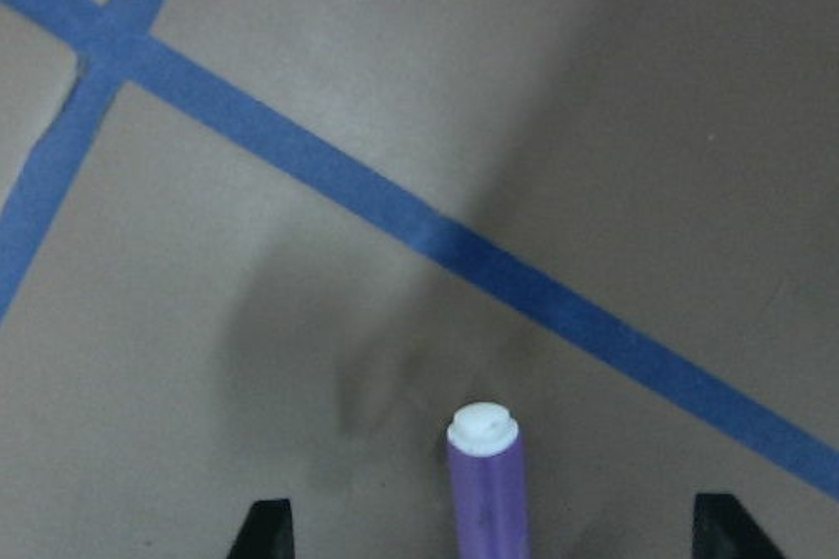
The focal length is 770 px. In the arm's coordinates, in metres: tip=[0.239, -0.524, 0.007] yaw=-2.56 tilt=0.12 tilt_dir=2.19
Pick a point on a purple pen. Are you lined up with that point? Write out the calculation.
Purple pen: at (486, 461)
Where the gripper would land: (487, 508)
Gap right in the picture ≈ 0.000 m
Gap up in the picture ≈ 0.012 m
Picture right, in the arm's axes = (cos(yaw), sin(yaw)) = (cos(-2.56), sin(-2.56)) = (-0.836, -0.549)
Picture up, in the arm's axes = (-sin(yaw), cos(yaw)) = (0.549, -0.836)
Move = gap right · picture right + gap up · picture up = 0.000 · (-0.836, -0.549) + 0.012 · (0.549, -0.836) = (0.007, -0.010) m
New position = tip + move = (0.239, -0.524) + (0.007, -0.010) = (0.246, -0.534) m
Distance to move = √(0.007² + (-0.010)²) = 0.012 m
Lined up (within 0.02 m)? 0.012 < 0.02, so yes
